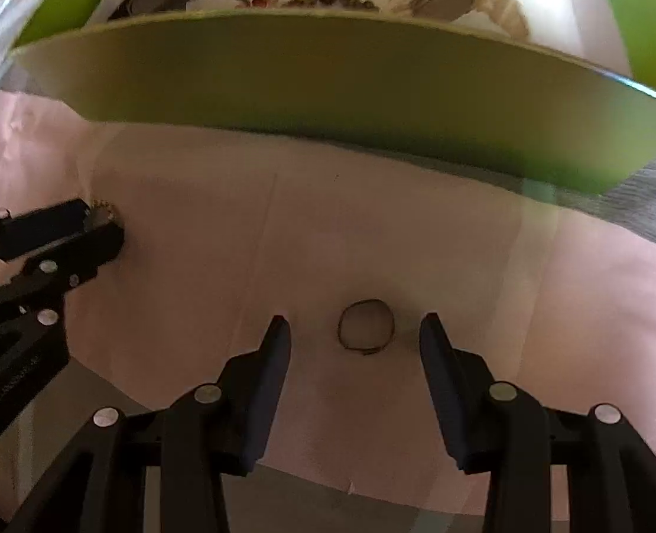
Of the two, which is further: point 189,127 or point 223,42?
point 189,127

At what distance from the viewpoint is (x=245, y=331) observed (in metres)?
0.14

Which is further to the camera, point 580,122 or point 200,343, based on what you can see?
point 200,343

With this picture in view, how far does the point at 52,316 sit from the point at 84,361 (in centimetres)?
8.0

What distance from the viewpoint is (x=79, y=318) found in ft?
0.48

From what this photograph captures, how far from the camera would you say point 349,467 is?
124 mm

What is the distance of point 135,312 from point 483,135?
15.5 cm

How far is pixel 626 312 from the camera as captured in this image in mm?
116

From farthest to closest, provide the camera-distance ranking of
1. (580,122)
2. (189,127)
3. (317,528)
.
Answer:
(189,127), (317,528), (580,122)

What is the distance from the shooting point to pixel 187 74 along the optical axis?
0.358ft

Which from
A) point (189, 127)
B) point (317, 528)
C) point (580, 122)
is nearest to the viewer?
point (580, 122)

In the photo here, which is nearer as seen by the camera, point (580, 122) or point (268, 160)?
point (580, 122)

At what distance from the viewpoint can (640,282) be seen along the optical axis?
11.6 cm

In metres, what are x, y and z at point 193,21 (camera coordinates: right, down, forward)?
(-0.040, -0.067, 0.080)

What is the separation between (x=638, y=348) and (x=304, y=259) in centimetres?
15.0

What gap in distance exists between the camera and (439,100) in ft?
0.32

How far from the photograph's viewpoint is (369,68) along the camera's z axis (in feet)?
0.30

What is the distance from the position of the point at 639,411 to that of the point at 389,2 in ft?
0.69

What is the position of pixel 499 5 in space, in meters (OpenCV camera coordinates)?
(0.076, -0.117, 0.119)

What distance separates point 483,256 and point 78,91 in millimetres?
197

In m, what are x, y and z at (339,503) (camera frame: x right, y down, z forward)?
(0.003, 0.094, 0.122)

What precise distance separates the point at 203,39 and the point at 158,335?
114 mm

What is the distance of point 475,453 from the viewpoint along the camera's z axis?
0.06 m
